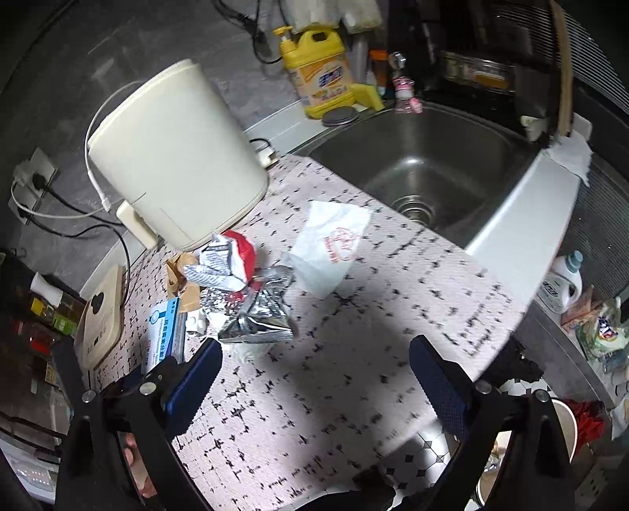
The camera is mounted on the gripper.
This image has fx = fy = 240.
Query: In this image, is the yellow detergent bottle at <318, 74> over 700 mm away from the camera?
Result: No
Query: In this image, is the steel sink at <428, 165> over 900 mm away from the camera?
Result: No
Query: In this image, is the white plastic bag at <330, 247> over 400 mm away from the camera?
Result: No
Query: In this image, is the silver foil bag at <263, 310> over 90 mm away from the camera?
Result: Yes
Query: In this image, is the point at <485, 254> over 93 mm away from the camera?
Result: Yes
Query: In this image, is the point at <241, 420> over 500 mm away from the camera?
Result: No
